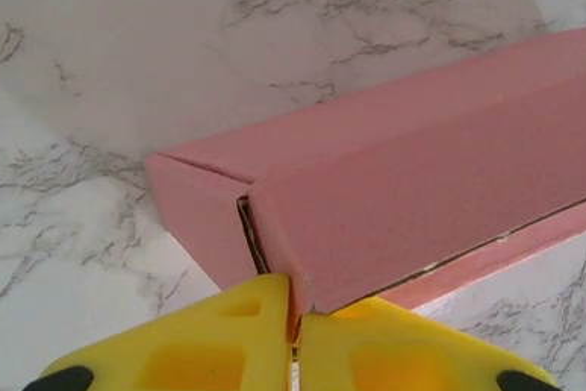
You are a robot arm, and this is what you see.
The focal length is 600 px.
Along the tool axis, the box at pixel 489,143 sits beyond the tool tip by 24 mm.
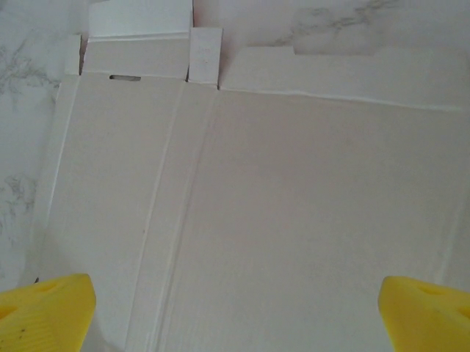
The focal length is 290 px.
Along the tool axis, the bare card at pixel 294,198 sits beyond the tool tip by 62 mm.
